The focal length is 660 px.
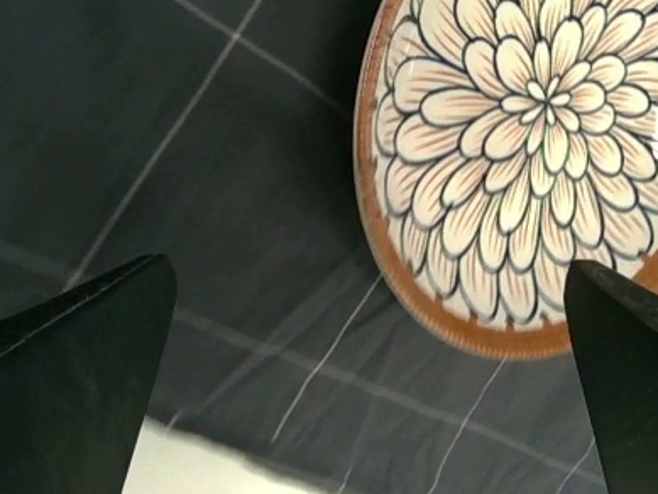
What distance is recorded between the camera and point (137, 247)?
8.51 inches

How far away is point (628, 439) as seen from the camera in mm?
108

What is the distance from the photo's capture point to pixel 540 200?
281 mm

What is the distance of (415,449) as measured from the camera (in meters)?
0.301

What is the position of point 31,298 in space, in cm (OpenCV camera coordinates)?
(-8.9, 1.5, 20.9)

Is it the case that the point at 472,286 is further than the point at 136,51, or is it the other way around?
the point at 472,286

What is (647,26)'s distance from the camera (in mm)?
270

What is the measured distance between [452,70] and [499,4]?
31mm

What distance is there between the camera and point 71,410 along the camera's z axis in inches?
4.31

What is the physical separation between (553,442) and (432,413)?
3.73 inches

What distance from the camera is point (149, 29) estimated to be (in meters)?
0.196

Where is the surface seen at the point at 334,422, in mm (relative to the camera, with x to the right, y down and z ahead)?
(3, 70, 274)

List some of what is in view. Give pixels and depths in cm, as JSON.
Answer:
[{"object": "plate", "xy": [553, 85], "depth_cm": 26.1}]

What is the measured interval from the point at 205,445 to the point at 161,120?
0.420ft

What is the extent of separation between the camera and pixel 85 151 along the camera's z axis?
200mm

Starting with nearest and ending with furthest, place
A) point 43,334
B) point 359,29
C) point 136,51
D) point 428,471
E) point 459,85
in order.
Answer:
1. point 43,334
2. point 136,51
3. point 359,29
4. point 459,85
5. point 428,471

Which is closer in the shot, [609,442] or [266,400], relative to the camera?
[609,442]

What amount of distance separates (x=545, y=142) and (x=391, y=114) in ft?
0.273
